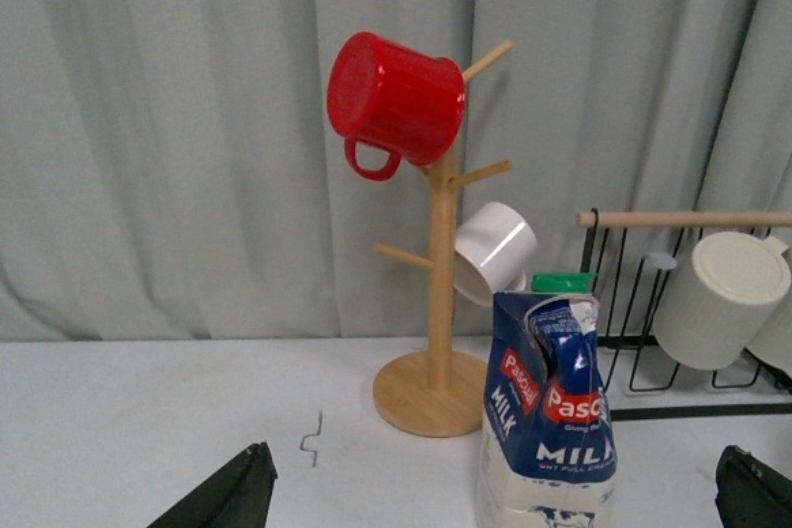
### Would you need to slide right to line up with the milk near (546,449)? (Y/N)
Y

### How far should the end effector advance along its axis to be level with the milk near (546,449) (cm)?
13.6 cm

